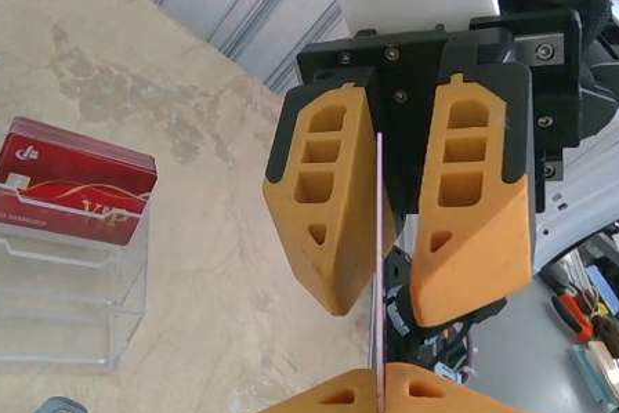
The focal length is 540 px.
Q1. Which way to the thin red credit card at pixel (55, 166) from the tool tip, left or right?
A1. left

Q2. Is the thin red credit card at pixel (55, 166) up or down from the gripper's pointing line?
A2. down

